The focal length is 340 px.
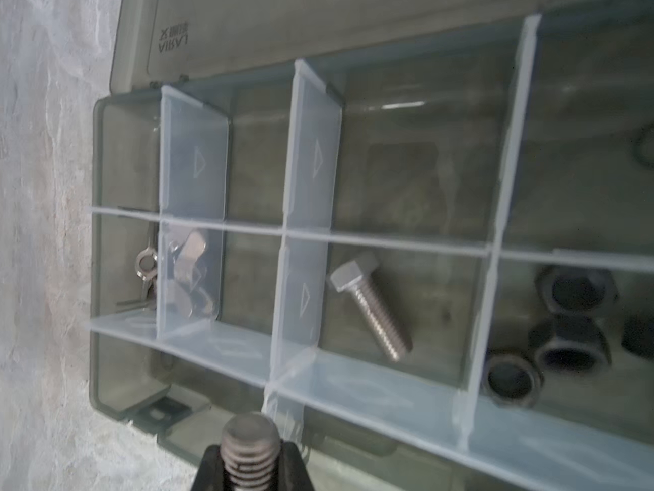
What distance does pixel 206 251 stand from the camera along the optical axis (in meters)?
0.21

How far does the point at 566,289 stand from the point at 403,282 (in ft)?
0.20

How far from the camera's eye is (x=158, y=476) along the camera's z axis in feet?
0.82

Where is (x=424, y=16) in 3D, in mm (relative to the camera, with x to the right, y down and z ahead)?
(41, -97, 176)

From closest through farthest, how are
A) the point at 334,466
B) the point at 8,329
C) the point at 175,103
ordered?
the point at 175,103 < the point at 334,466 < the point at 8,329

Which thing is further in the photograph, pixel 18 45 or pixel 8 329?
pixel 8 329

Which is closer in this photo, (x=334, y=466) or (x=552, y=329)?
(x=552, y=329)

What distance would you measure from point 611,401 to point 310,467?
145 mm

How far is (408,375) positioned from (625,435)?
0.256 feet

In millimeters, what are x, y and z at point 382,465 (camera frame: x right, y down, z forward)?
(28, 112, 186)

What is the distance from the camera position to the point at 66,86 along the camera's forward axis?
0.931 ft

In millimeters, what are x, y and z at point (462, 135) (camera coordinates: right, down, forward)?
(58, -45, 172)

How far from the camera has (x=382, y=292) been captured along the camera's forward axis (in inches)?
7.20

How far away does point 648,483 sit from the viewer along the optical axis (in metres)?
0.13

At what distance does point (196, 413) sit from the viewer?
214 millimetres

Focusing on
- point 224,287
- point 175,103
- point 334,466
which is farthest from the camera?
point 224,287

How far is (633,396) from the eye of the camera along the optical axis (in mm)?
154

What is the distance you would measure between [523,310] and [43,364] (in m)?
0.43

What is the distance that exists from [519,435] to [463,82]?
0.14m

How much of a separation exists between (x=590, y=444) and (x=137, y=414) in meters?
0.23

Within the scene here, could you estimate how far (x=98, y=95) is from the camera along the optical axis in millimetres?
267

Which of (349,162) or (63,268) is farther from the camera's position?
(63,268)

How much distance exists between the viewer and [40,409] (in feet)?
1.03
